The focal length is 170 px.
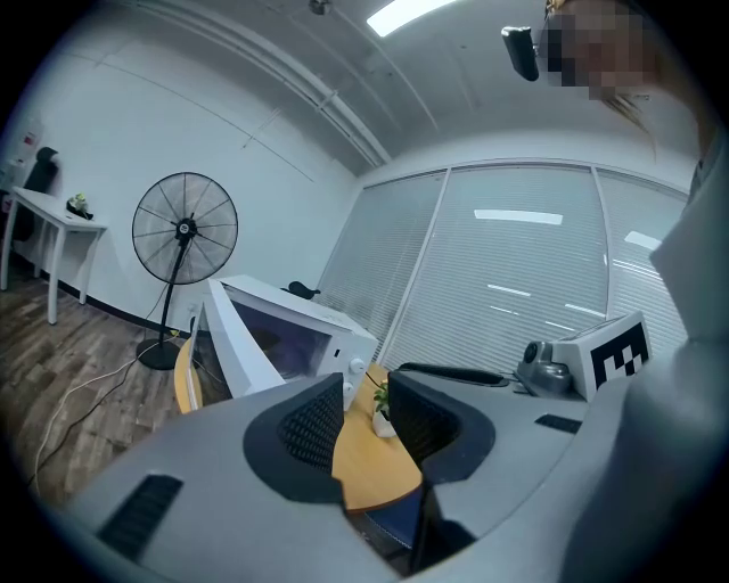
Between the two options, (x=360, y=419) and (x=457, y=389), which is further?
(x=360, y=419)

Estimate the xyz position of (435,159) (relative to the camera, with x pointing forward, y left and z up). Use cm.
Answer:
(137.0, -68.4, 127.4)

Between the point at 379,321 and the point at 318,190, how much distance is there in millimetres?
1685

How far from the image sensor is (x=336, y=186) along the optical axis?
198.4cm

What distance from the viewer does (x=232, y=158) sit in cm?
116.1

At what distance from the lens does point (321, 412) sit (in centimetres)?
8.0

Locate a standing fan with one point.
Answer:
(186,233)

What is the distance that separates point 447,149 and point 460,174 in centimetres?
48.4

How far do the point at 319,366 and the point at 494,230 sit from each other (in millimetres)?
1147

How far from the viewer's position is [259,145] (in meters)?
1.283

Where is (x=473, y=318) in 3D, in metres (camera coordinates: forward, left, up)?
(0.815, -0.569, -0.148)

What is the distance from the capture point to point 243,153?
1.207 m

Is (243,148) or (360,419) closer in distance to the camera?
(360,419)

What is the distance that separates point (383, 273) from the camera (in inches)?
52.20

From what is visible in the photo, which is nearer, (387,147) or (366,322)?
(366,322)

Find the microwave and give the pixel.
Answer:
(300, 331)

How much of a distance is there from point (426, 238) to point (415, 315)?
55.2 centimetres

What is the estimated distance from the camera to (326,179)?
6.177ft

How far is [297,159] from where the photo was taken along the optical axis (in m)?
1.607
